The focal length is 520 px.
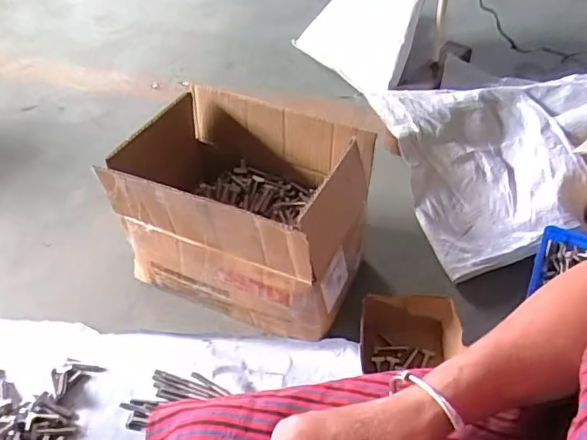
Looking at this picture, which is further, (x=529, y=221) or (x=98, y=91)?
(x=98, y=91)

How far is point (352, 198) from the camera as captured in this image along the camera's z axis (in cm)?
77.3

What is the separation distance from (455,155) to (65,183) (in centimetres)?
80.5

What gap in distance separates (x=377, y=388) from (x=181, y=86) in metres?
1.204

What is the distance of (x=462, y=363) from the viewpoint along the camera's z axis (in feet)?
1.076

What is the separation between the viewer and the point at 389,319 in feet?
2.667

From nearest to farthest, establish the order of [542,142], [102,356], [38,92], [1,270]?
[102,356], [1,270], [542,142], [38,92]

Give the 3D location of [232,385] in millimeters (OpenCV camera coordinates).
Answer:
(-91, 249, 787)

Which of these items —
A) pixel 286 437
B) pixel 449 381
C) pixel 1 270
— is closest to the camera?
pixel 286 437

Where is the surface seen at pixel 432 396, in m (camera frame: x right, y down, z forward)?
(0.084, 0.107, 0.306)

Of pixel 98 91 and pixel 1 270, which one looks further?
pixel 98 91

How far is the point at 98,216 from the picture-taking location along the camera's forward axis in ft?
3.385

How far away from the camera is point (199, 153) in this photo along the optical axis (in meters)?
0.977

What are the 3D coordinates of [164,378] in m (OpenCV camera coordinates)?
(-0.195, 0.242, 0.805)

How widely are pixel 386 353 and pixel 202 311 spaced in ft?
1.015

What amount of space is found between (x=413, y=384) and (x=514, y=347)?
74 millimetres

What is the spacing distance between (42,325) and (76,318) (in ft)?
0.176

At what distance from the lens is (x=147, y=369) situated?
2.684 ft

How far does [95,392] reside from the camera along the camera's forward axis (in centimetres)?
80.3

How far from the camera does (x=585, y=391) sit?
272mm

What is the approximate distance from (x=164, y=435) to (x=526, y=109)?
1059 mm

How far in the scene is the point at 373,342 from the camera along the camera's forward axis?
81.3cm

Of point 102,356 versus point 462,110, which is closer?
point 102,356
